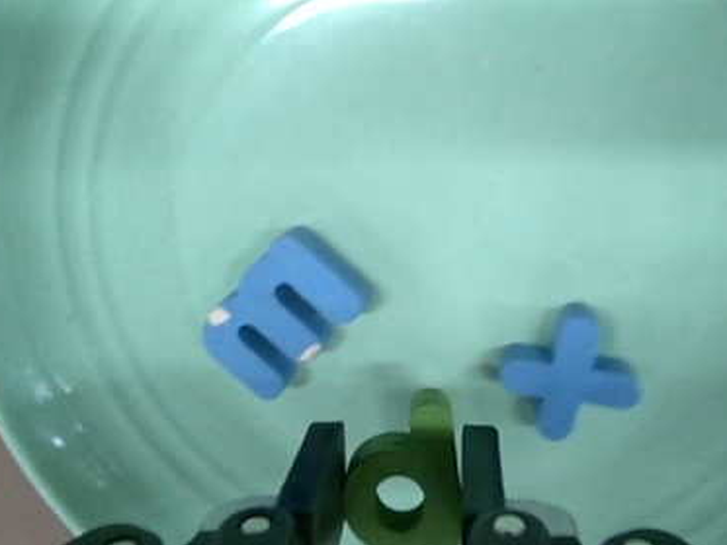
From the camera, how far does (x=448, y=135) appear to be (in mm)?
154

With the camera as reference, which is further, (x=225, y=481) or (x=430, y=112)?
(x=225, y=481)

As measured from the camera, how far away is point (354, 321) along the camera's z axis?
0.570 ft

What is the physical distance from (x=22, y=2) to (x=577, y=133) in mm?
110

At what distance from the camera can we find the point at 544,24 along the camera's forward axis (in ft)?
0.464

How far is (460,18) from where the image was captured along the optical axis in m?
0.145

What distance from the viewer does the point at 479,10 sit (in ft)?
0.470

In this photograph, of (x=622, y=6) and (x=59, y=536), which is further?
(x=59, y=536)

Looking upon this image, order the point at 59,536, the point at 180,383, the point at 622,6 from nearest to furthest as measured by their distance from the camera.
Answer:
the point at 622,6 < the point at 180,383 < the point at 59,536

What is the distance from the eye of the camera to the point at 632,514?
17.2 centimetres

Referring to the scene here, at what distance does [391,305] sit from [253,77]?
5.8 cm

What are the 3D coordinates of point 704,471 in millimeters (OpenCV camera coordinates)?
(75, 44, 163)

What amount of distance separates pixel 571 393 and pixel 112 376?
106mm

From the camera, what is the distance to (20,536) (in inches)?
8.88

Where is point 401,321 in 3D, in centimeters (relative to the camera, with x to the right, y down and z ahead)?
(0.9, 1.1, 17.1)

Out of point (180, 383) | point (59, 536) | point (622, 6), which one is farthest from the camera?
point (59, 536)

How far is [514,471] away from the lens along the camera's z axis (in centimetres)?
17.7

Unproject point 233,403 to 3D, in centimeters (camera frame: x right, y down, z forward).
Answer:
(-3.0, 3.1, 18.8)

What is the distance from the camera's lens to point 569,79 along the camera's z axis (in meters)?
0.144

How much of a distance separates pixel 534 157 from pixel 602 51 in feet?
0.082

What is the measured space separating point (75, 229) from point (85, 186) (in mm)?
10

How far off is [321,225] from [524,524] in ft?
0.253

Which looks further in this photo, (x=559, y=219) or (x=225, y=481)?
(x=225, y=481)
